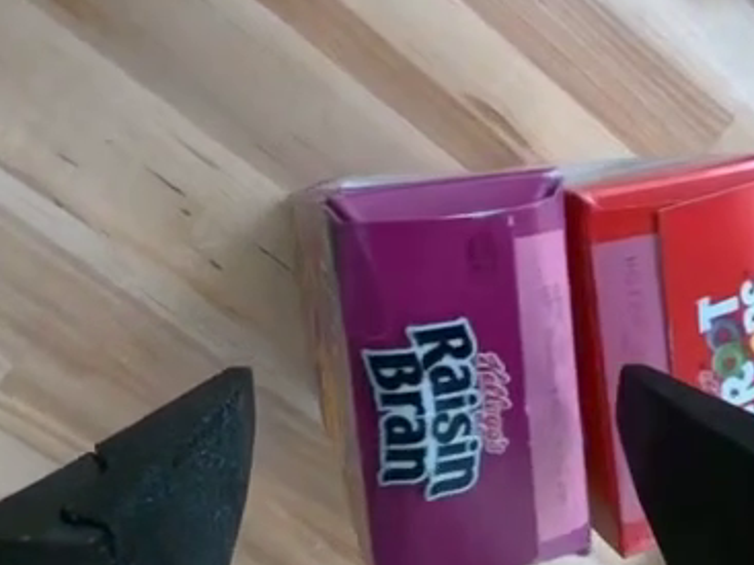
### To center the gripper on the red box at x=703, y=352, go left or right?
right

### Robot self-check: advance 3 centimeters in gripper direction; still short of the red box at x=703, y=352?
no

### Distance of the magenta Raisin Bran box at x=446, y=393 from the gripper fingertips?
~0.004 meters

